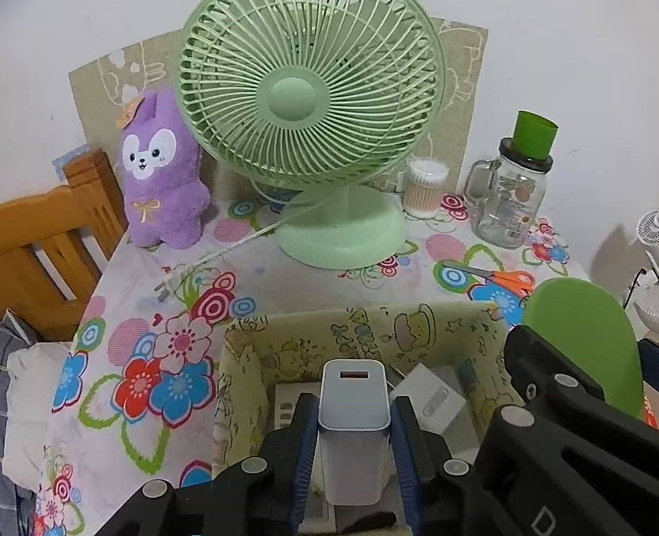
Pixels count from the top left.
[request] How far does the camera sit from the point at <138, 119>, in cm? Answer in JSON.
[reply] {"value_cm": 35.6}
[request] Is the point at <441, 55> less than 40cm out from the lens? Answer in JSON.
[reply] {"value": true}
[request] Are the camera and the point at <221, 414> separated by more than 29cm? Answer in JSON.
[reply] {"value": false}
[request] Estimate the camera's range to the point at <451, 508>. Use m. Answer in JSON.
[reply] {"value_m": 0.059}
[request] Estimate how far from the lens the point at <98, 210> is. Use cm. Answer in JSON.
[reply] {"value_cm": 44.2}
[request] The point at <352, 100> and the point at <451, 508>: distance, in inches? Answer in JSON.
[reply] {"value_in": 9.2}
